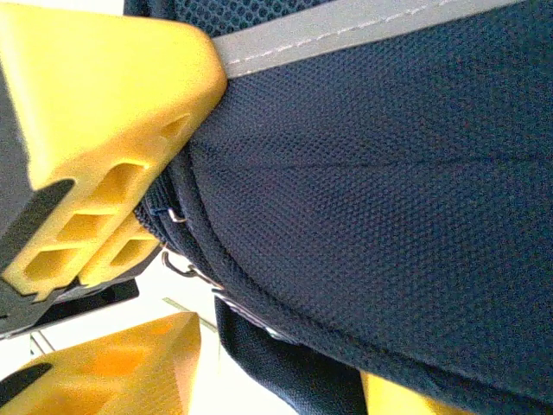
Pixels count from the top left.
Question: i need the depth for the spot at pixel 15,281
Use centimeters. Number only.
Answer: 6.5

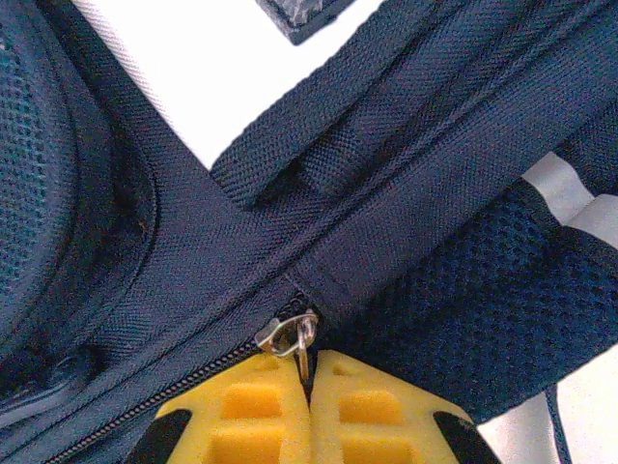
Question: i need the depth for the spot at pixel 482,97
Use centimeters. Number only.
Answer: 7.6

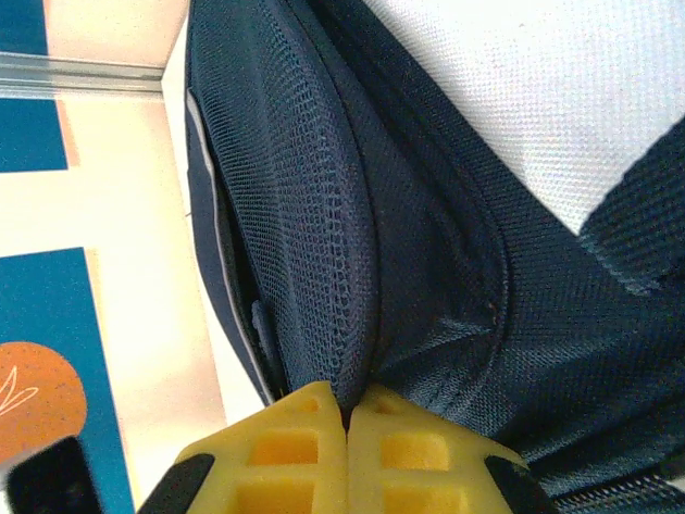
Question: i need the depth for the spot at pixel 135,499
Use centimeters. Number only.
Answer: 57.9

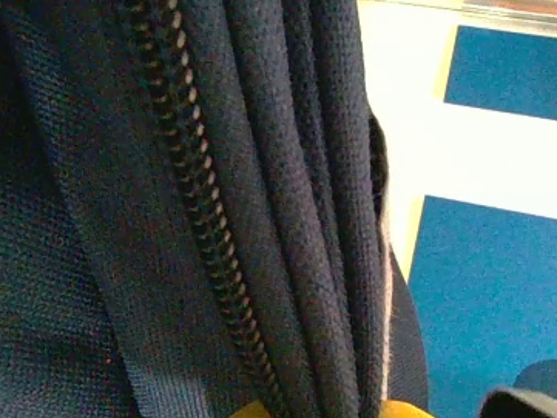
Question: i need the depth for the spot at pixel 491,185
Use centimeters. Number only.
Answer: 67.5

